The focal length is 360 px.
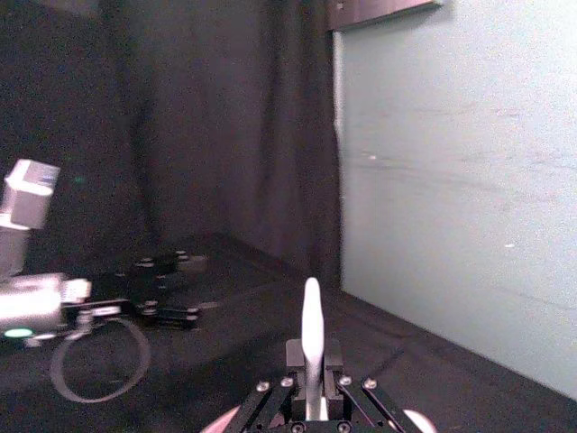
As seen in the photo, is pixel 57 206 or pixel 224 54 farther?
pixel 224 54

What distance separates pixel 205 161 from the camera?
2.813ft

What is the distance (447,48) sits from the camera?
674mm

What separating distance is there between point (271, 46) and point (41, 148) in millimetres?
536

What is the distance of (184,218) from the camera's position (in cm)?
87.9

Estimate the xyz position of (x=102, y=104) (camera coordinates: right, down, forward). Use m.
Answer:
(-0.374, -0.228, 0.709)

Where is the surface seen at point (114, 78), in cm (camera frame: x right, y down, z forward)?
(-35.0, -28.0, 70.8)

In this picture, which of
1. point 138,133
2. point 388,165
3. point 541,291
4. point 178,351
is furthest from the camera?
point 388,165

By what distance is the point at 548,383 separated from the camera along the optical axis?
2.184 feet

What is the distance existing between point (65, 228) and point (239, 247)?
36.7cm

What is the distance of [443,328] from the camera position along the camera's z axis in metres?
0.813

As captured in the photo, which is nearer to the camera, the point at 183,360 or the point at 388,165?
the point at 183,360

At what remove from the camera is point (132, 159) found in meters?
0.773

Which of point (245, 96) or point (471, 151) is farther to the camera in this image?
point (245, 96)

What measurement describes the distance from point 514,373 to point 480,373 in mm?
36

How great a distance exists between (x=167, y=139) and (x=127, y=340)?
46.8 cm

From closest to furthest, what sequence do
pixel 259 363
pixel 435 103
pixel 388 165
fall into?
pixel 259 363 → pixel 435 103 → pixel 388 165

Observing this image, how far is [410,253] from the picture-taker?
0.838 meters

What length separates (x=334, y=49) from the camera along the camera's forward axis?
860 millimetres

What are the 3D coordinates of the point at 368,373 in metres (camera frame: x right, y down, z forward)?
(0.094, 0.183, 0.414)

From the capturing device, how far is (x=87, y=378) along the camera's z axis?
0.424 m

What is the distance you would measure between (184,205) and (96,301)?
520 millimetres

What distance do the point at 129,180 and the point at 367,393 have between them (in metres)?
0.770
